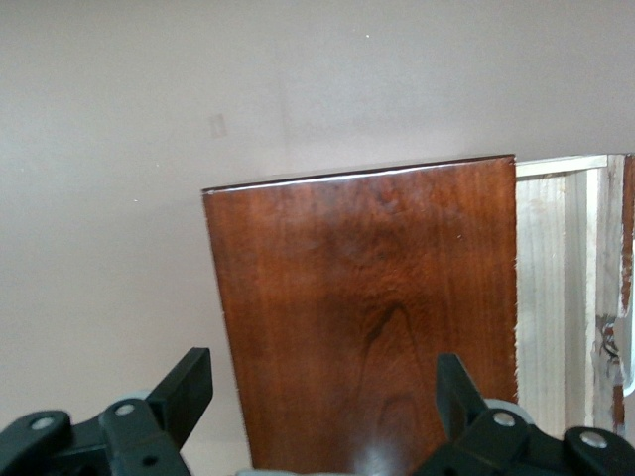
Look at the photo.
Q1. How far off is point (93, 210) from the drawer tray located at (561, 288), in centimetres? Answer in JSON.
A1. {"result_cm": 62}

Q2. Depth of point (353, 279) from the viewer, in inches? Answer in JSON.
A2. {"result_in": 13}

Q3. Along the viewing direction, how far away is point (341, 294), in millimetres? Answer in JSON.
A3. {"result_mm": 333}

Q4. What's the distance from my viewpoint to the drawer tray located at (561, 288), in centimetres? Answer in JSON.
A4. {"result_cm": 39}

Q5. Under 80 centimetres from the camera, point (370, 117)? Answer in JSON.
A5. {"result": true}

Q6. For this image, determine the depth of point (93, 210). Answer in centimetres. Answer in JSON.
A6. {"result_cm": 57}

